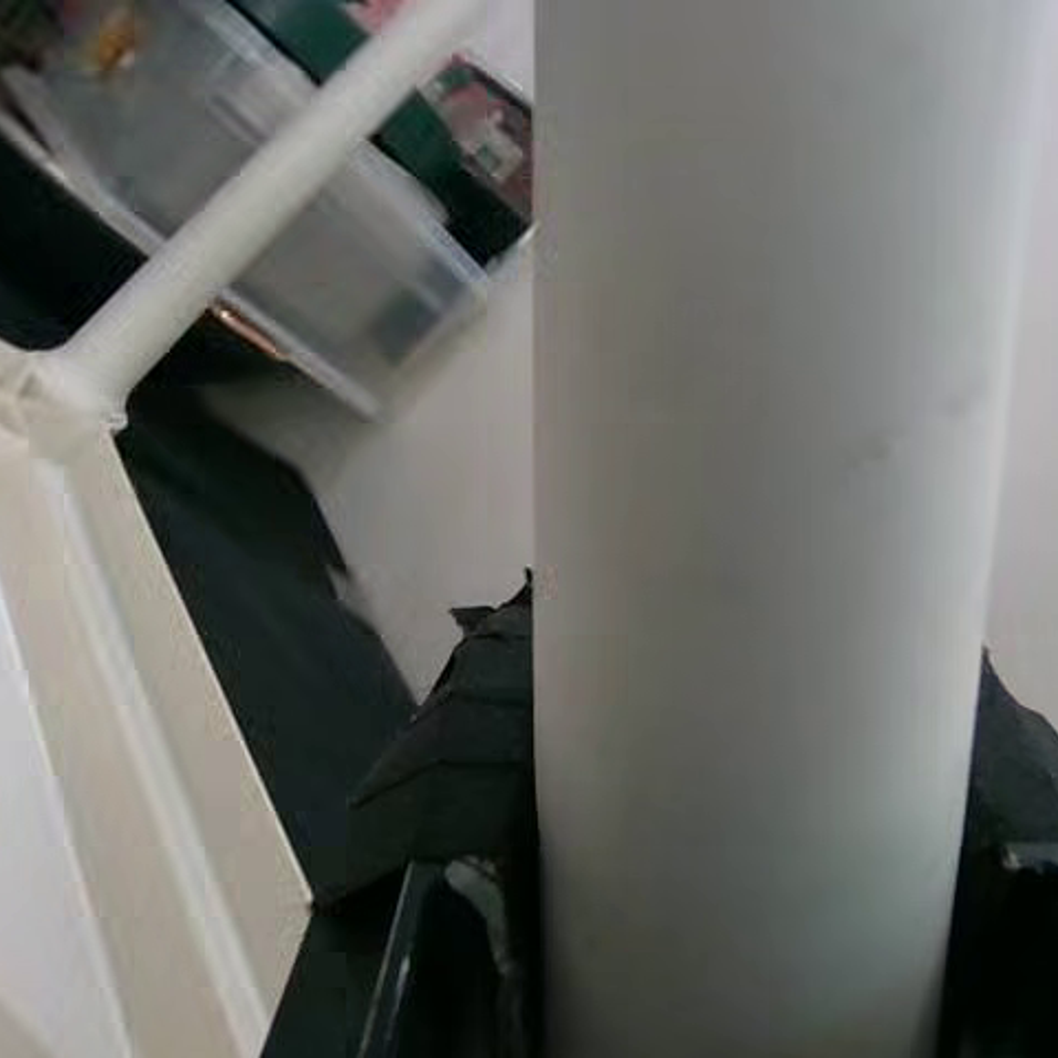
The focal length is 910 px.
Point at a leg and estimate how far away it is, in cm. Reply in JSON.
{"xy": [774, 508], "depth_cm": 5.4}
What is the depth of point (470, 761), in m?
0.065
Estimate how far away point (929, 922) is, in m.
0.060
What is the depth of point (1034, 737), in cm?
6.9
